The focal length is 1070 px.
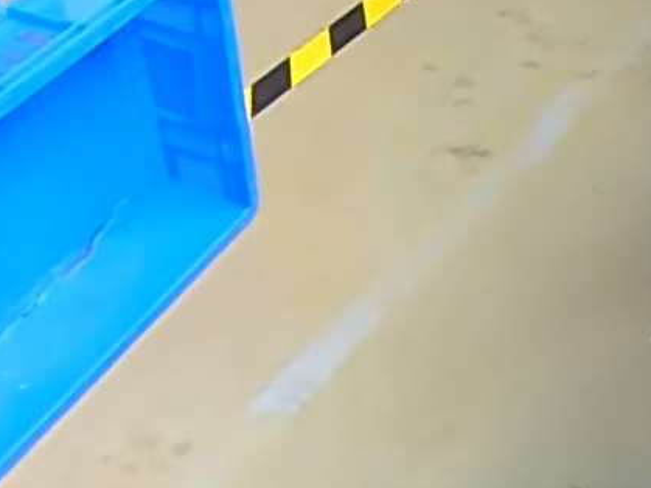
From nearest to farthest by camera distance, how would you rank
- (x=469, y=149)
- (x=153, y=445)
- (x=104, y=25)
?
1. (x=104, y=25)
2. (x=153, y=445)
3. (x=469, y=149)

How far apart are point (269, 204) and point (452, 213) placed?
186 millimetres

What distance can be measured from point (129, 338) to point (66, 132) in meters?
0.204

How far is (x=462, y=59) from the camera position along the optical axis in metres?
1.286

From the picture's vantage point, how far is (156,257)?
1.042 meters

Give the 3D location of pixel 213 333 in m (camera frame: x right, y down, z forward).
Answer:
(-0.105, 0.083, 0.988)

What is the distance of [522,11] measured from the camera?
134.8 cm

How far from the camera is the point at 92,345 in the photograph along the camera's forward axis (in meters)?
0.969

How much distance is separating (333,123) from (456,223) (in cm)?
20.9

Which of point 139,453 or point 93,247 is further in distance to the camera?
point 93,247

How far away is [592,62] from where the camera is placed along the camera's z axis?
1.293m

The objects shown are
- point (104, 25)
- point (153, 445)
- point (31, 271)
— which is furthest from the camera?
point (31, 271)

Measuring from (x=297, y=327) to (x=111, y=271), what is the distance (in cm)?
19.5

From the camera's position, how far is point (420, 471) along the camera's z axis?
2.837ft

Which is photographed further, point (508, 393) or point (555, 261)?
point (555, 261)

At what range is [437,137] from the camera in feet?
3.905

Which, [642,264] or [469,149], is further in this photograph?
[469,149]

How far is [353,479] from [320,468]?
0.093 ft

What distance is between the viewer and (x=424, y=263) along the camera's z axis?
104.7 centimetres

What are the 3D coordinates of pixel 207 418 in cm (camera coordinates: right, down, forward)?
(-10.3, 15.2, 91.7)

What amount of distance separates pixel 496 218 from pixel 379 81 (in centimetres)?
27.1

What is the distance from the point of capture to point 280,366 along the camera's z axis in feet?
3.169

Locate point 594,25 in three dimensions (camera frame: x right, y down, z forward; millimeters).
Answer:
(325, -265, 1344)
